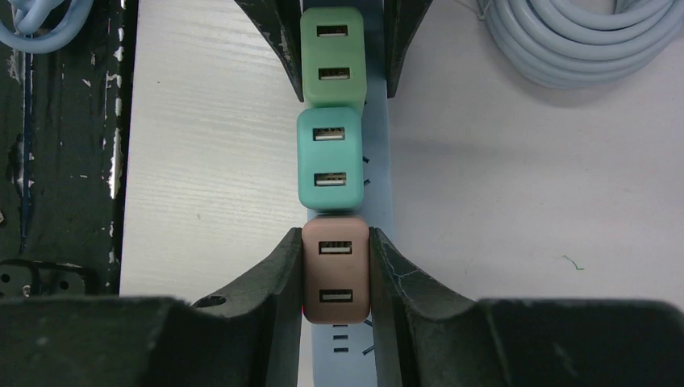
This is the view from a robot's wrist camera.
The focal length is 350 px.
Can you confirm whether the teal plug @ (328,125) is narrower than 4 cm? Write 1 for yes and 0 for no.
1
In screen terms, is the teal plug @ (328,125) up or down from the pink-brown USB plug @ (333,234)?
Up
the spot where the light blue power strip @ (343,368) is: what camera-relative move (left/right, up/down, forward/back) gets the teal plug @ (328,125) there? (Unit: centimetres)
0.6 cm right; 11.0 cm down; 2.9 cm forward
